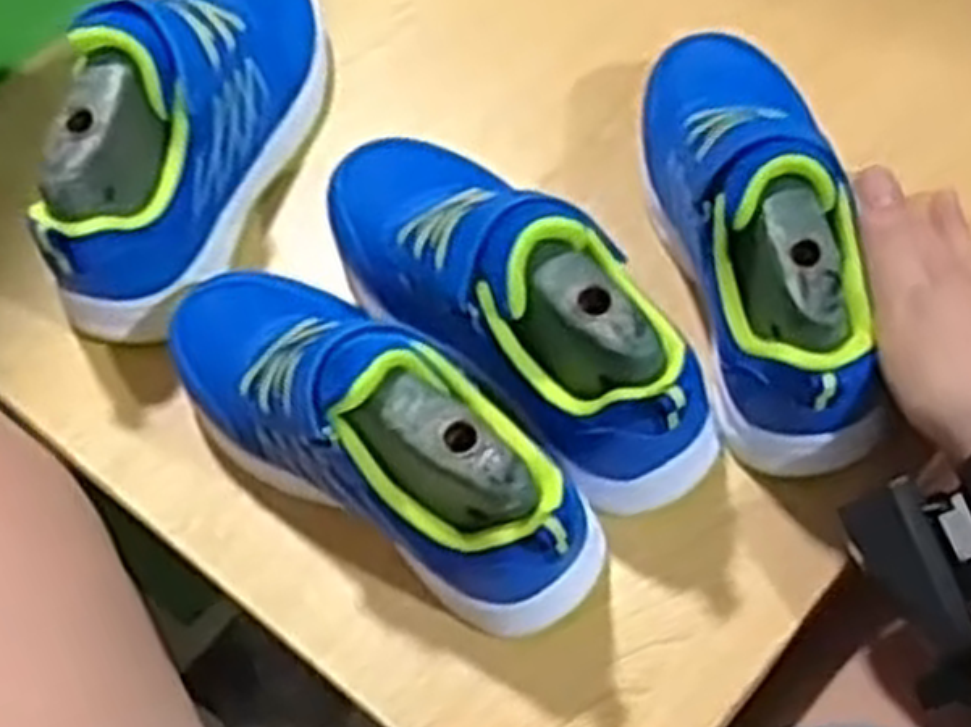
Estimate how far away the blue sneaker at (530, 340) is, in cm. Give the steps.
Edges: (350, 152), (713, 468)
Actual size across the line of sight ≈ 19.5 cm
Apparent size = √((713 - 350)² + (468 - 152)²) = 481 px
Focal length ≈ 1270 px
Distance from the camera = focal length × actual size / apparent size = 1270 × 19.5 / 481 = 51.5 cm
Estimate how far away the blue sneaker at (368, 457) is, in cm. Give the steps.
Edges: (180, 302), (594, 584)
Actual size across the line of sight ≈ 19.6 cm
Apparent size = √((594 - 180)² + (584 - 302)²) = 501 px
Distance from the camera = focal length × actual size / apparent size = 1270 × 19.6 / 501 = 49.7 cm
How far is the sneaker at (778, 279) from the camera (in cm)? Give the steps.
Edges: (694, 34), (836, 471)
Actual size across the line of sight ≈ 18.9 cm
Apparent size = √((836 - 694)² + (471 - 34)²) = 459 px
Distance from the camera = focal length × actual size / apparent size = 1270 × 18.9 / 459 = 52.3 cm
